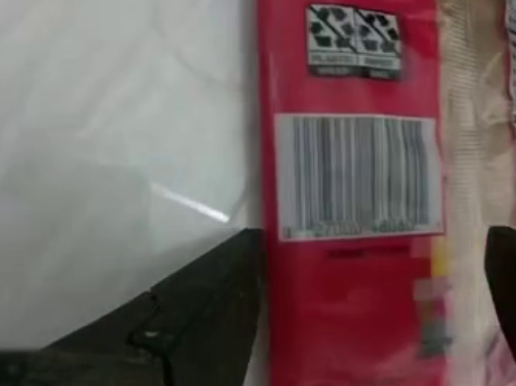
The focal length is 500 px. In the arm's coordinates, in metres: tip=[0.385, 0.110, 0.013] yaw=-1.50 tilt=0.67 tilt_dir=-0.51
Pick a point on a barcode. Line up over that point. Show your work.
Barcode: pixel (358, 160)
Spot straight below the gripper: (362, 246)
Error right in the picture ~ -0.002 m
Error up in the picture ~ 0.020 m
Picture right, in the arm's axes = (cos(yaw), sin(yaw)) = (cos(-1.50), sin(-1.50)) = (0.071, -0.997)
Picture up, in the arm's axes = (-sin(yaw), cos(yaw)) = (0.997, 0.071)
Move = error right * picture right + error up * picture up = -0.002 * (0.071, -0.997) + 0.020 * (0.997, 0.071) = (0.020, 0.003) m
New position = tip + move = (0.385, 0.110) + (0.020, 0.003) = (0.405, 0.113) m
Distance to move = sqrt(0.020**2 + 0.003**2) = 0.02022 m
Lined up to begin with (within 0.02 m)? 0.02022 >= 0.02, so no
